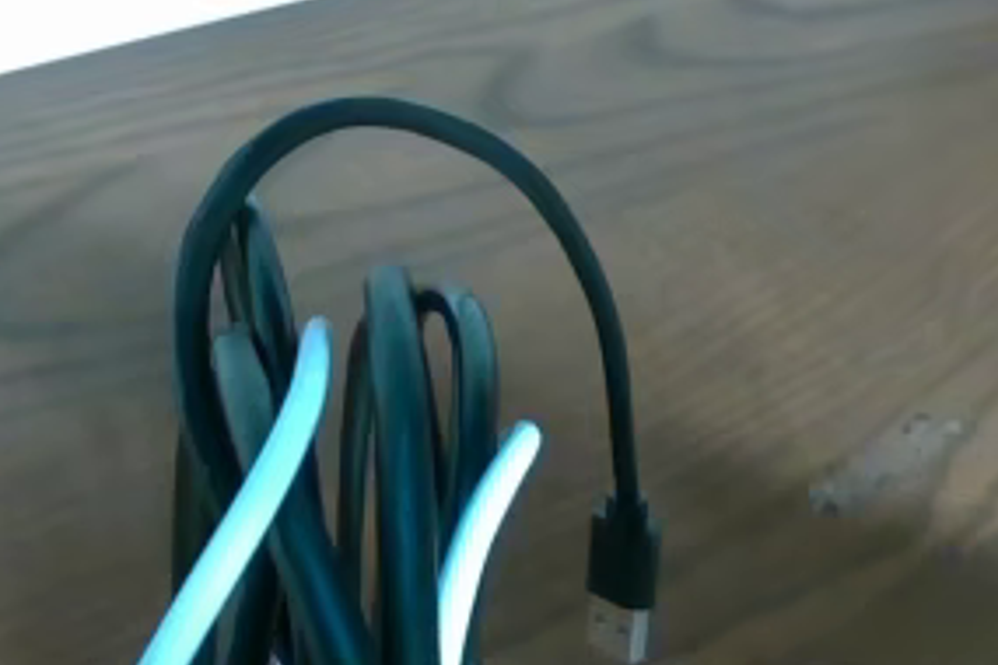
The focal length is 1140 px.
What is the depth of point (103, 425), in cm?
39.3
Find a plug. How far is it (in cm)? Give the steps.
Position in the image: (621, 530)
Opposite edges: (625, 502), (625, 663)
Size in the image = 663 - 502 = 161 px
Physical size: about 5.7 cm
Depth = focal length * physical size / size in the image = 1140 * 5.7 / 161 = 40.4 cm
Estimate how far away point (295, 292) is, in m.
0.434
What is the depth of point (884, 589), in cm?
41.8
